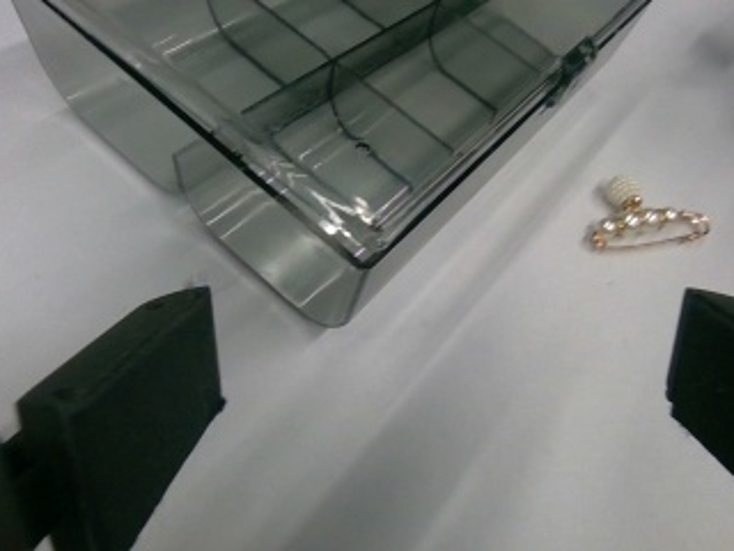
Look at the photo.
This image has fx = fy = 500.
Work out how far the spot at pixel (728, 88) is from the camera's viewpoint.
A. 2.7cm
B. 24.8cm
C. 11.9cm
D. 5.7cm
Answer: B. 24.8cm
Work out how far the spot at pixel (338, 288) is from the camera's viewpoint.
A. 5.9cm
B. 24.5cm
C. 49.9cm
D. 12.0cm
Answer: D. 12.0cm
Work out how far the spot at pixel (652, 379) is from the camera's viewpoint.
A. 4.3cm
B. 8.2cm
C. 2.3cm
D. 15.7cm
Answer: D. 15.7cm
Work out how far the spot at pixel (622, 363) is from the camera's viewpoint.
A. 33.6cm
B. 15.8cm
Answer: B. 15.8cm
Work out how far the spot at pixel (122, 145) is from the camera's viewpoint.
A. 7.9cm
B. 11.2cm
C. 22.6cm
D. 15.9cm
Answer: D. 15.9cm
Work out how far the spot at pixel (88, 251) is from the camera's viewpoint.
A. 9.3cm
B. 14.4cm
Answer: B. 14.4cm
